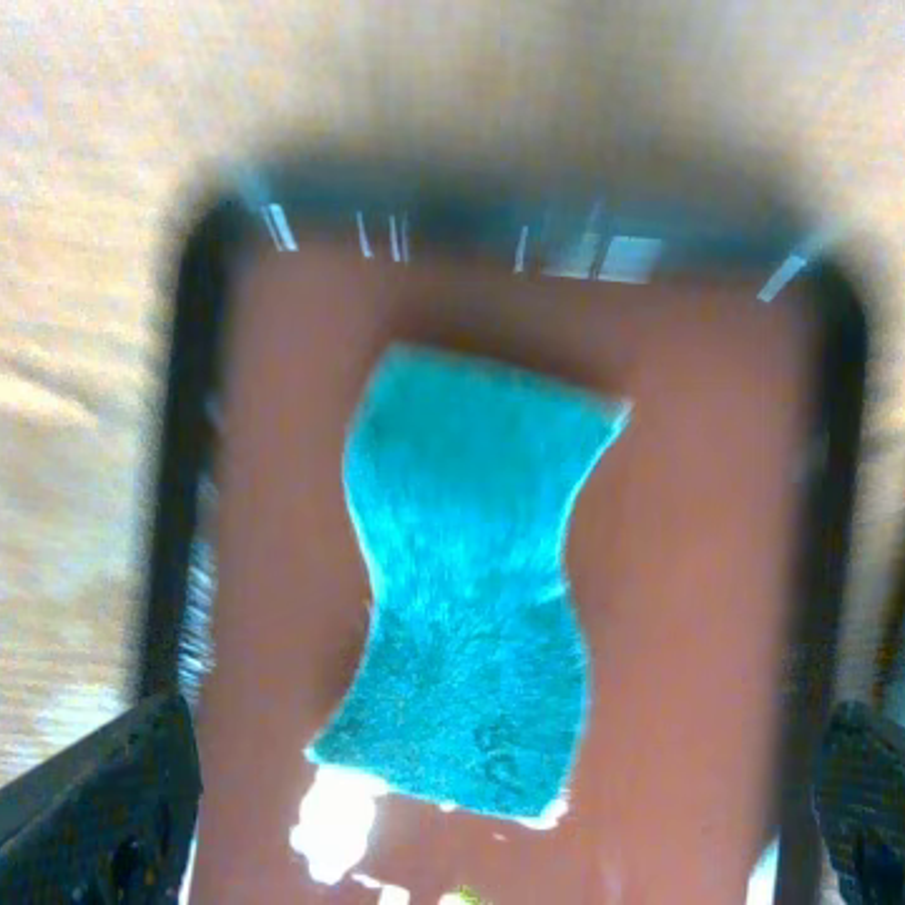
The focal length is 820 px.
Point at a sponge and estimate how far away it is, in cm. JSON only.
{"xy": [481, 438], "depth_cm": 22.5}
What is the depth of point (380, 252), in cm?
24.5
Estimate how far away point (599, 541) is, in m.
0.248
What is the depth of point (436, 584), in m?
0.224
